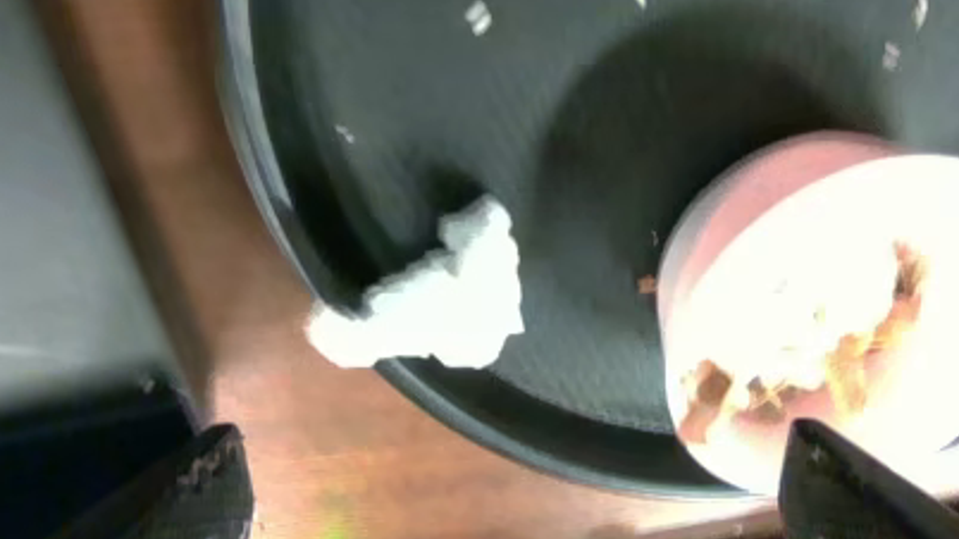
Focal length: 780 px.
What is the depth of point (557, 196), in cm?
24.1
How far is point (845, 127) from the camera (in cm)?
24.6
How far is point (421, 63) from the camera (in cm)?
21.6
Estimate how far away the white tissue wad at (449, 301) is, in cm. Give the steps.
True size ≈ 5.7 cm
Opposite edges: (357, 366), (516, 256)
Size in pixels = √((516 - 357)² + (366 - 256)²) = 193 px
Distance = focal length × true size / size in pixels = 780 × 5.7 / 193 = 23.0 cm
